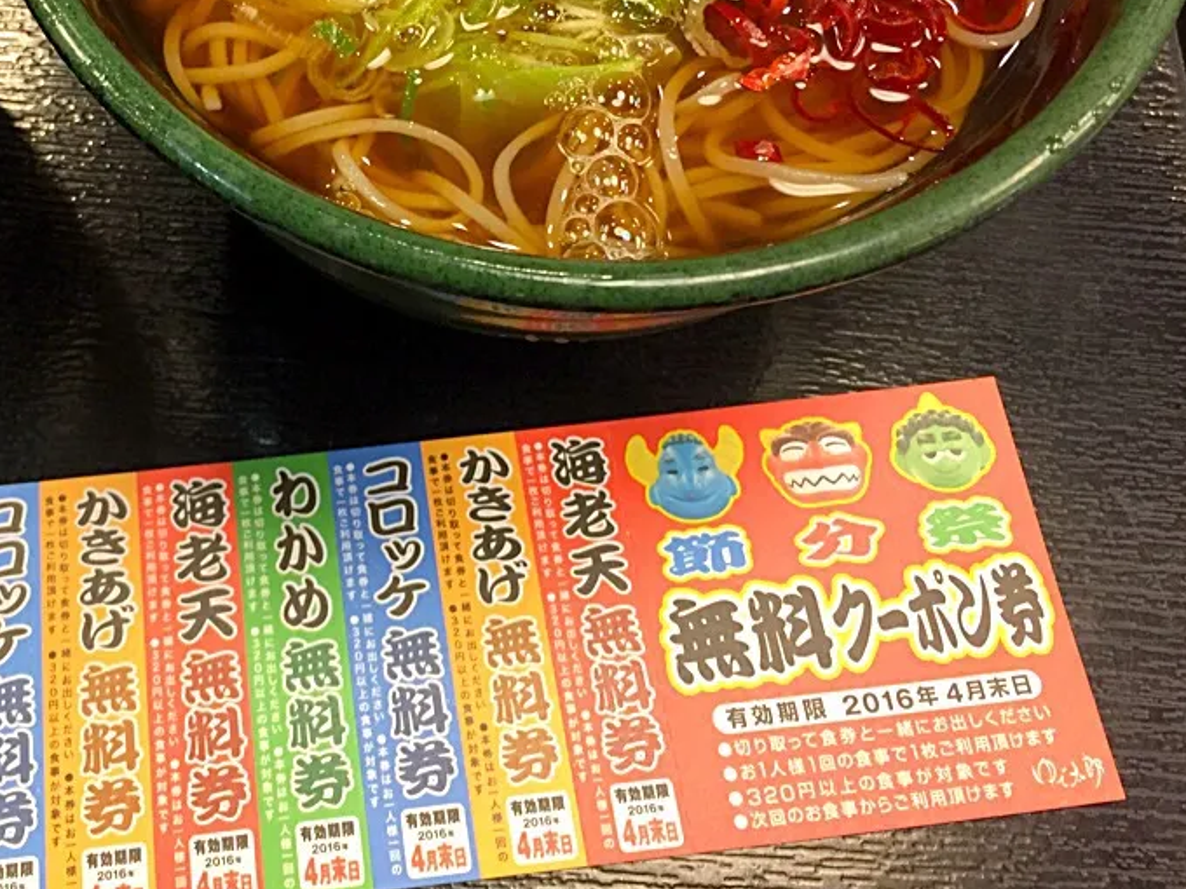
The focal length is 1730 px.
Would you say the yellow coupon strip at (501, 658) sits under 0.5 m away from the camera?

yes

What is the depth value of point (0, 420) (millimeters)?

281

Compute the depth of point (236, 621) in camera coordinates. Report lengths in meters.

0.265

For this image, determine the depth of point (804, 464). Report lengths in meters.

0.279

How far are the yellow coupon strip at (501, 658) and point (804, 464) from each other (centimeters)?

5.9

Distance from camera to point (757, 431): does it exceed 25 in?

no

